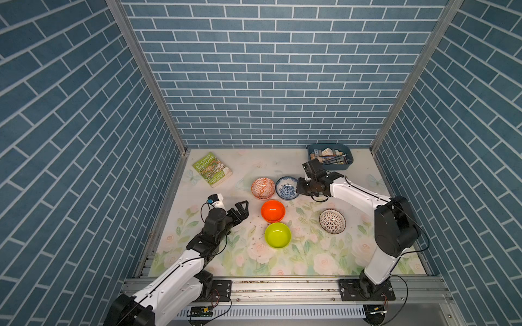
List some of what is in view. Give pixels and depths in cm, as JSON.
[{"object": "plain orange bowl", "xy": [272, 211], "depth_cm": 93.4}]
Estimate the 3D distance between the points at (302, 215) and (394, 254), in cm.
49.5
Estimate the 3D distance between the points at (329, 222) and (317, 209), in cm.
8.7
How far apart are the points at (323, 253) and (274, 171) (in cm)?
48.9
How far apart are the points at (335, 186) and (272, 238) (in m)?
0.397
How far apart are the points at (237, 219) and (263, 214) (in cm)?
19.6
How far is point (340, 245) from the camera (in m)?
0.866
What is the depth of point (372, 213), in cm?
51.9
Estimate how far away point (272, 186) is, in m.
0.994
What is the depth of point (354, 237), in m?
0.893
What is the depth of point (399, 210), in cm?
52.0
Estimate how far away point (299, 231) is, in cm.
90.6
